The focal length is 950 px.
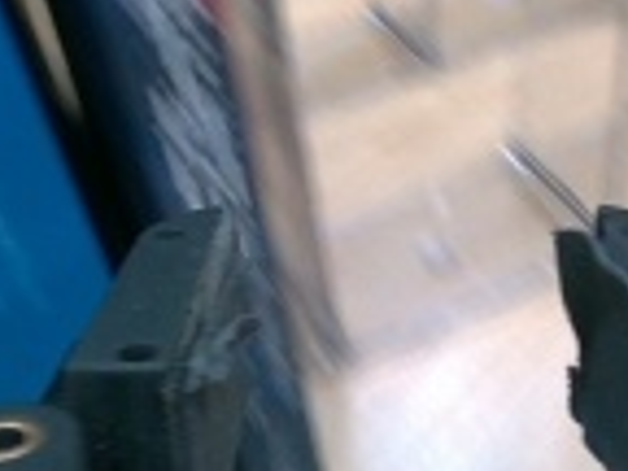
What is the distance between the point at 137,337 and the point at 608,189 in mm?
217

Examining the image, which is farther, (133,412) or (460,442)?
(460,442)

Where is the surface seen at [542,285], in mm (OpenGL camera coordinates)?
(61, -13, -248)

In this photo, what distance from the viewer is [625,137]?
0.29 metres

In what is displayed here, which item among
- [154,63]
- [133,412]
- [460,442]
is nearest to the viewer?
[133,412]

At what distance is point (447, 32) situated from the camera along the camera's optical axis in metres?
0.34

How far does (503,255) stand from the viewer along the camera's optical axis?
257 mm

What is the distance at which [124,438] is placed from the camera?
0.08 m

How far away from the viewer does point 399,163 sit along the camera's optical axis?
291mm

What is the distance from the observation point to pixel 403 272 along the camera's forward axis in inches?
10.09

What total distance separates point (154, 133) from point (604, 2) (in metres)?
0.26

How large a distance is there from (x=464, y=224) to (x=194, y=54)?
156mm

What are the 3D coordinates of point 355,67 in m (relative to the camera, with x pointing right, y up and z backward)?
(0.015, 0.057, -0.332)

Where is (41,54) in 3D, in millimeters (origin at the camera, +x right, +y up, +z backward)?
(-36, 24, -129)

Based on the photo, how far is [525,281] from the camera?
249 millimetres

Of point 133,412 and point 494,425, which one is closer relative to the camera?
point 133,412

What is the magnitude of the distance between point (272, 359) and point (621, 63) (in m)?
0.20

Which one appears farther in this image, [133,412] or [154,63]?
[154,63]

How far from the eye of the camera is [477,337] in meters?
0.24

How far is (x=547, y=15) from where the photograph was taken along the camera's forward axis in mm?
343

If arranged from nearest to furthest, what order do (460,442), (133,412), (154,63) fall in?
(133,412) → (154,63) → (460,442)

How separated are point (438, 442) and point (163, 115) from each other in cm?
12.0

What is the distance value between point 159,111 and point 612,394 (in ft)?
0.22
